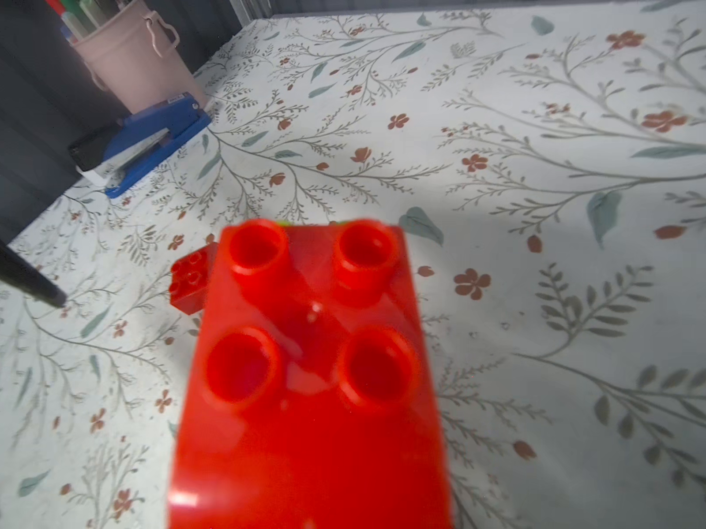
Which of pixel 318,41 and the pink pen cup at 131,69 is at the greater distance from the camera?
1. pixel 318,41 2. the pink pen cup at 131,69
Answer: 1.
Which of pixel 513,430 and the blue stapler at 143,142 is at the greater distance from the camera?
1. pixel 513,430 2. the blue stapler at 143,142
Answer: 2.
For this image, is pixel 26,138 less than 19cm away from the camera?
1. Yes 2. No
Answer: 2.
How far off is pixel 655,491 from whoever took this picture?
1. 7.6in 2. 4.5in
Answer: 2.
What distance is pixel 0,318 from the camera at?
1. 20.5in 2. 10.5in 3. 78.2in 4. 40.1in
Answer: 2.
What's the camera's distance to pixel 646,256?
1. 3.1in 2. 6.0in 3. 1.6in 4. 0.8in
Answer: 2.
